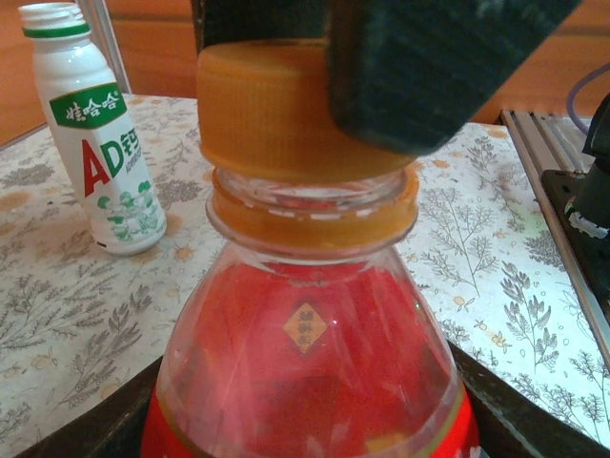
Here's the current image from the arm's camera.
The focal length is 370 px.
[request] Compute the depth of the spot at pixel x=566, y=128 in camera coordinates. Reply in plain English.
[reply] The camera's distance to the spot at pixel x=566, y=128 comes out to 21.8 in.
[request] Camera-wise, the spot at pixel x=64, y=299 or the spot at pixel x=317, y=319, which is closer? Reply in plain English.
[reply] Weighing the spot at pixel x=64, y=299 against the spot at pixel x=317, y=319 for camera distance, the nearer is the spot at pixel x=317, y=319.
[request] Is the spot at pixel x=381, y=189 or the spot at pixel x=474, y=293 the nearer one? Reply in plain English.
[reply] Of the two, the spot at pixel x=381, y=189 and the spot at pixel x=474, y=293, the one nearest the camera is the spot at pixel x=381, y=189.
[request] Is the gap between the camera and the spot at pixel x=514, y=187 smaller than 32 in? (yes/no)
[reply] Yes.
